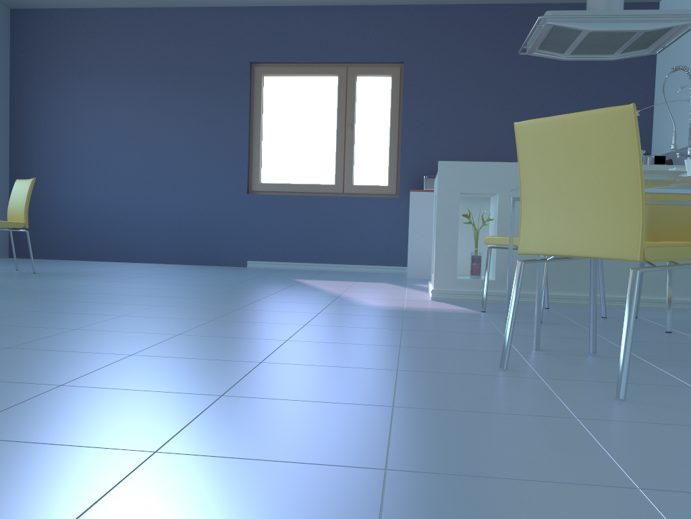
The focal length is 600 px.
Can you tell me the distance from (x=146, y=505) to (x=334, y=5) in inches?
218

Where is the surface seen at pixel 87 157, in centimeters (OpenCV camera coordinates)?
(-258, -101, 598)

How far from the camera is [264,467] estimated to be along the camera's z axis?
958 millimetres

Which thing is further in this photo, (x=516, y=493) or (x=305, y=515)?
(x=516, y=493)

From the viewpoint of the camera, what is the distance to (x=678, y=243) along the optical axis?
154cm

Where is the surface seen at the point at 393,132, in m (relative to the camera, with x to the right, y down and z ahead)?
(0.46, -1.21, 5.67)

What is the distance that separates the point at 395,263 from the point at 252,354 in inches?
155

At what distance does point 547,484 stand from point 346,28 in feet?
17.6

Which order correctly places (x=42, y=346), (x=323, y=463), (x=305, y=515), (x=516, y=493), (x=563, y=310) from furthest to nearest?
(x=563, y=310)
(x=42, y=346)
(x=323, y=463)
(x=516, y=493)
(x=305, y=515)

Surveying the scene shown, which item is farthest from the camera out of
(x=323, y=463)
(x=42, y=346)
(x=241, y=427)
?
(x=42, y=346)

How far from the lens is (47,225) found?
6.06 meters

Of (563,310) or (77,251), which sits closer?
(563,310)

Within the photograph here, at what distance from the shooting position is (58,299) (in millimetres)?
2978

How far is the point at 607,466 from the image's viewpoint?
101 centimetres

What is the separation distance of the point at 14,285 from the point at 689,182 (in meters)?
3.49

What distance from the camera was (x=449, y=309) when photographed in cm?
307

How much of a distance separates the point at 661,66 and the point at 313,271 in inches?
140

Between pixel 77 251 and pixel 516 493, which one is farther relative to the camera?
pixel 77 251

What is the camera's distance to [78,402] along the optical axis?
1.27 m

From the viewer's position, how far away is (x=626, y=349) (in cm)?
143

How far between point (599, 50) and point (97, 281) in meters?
3.55

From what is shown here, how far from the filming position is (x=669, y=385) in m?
1.59

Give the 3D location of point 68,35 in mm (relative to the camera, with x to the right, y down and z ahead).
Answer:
(-2752, -2222, 5945)
